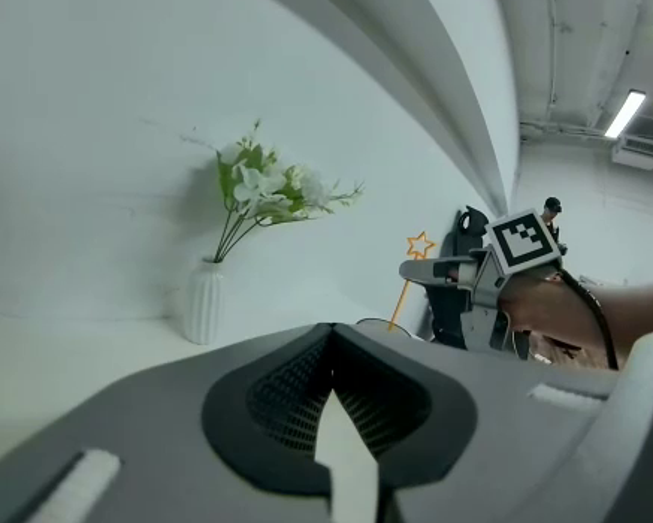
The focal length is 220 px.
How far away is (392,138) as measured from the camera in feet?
1.841

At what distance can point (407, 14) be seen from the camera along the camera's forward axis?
0.308 metres

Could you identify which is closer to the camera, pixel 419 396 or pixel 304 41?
pixel 419 396

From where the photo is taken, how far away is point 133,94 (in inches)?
7.14

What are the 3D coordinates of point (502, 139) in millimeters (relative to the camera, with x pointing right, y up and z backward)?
(1269, 805, -1193)

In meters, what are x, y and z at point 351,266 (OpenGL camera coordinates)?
(0.070, -0.015, -0.627)

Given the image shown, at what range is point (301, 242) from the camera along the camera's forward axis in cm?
46.9

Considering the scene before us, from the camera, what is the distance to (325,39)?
311 mm

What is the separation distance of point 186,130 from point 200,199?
0.336ft

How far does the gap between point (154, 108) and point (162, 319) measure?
314 mm

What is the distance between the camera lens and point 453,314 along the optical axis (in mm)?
277

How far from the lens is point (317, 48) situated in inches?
12.29

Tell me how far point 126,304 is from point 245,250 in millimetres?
210

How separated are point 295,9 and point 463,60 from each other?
51.4cm

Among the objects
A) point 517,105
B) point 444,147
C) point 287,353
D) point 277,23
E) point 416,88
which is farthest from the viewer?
point 517,105

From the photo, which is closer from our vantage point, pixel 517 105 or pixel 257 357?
pixel 257 357

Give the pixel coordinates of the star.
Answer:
[419,244]

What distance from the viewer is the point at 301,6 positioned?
0.820ft
